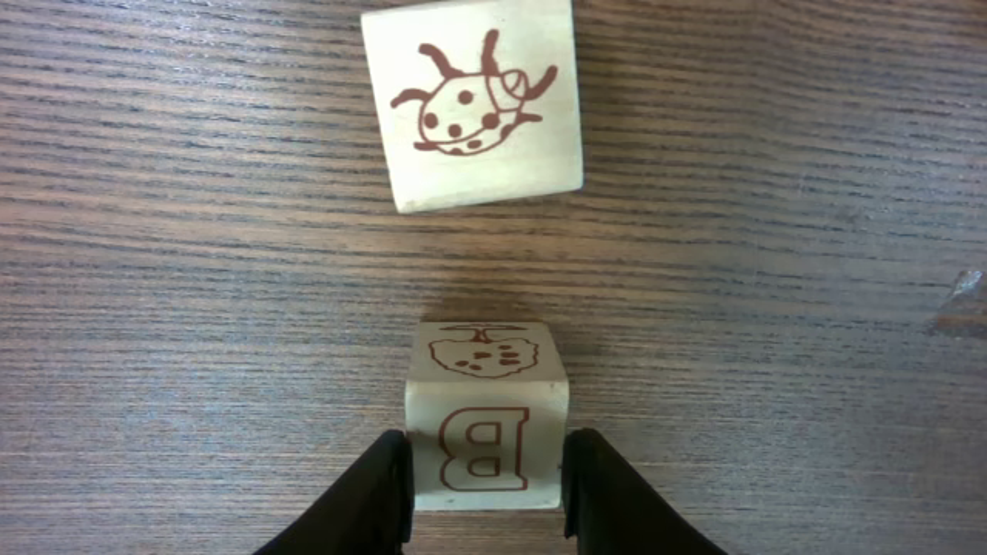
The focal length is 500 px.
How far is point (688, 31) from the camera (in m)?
0.102
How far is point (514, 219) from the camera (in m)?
0.112
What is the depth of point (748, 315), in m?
0.122
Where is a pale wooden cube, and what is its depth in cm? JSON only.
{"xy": [488, 383], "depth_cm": 9.4}
